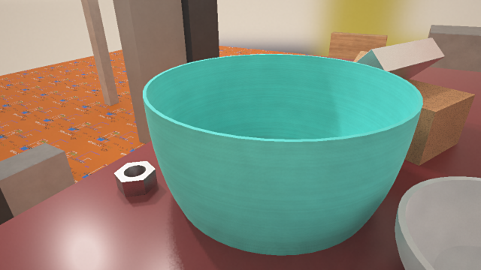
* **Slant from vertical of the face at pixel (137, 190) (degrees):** 0
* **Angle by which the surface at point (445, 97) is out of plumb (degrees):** 90
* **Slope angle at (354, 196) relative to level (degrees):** 84
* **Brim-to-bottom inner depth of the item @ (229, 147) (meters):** 0.098
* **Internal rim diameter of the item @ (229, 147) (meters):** 0.209
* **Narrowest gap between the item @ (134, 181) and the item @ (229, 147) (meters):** 0.014
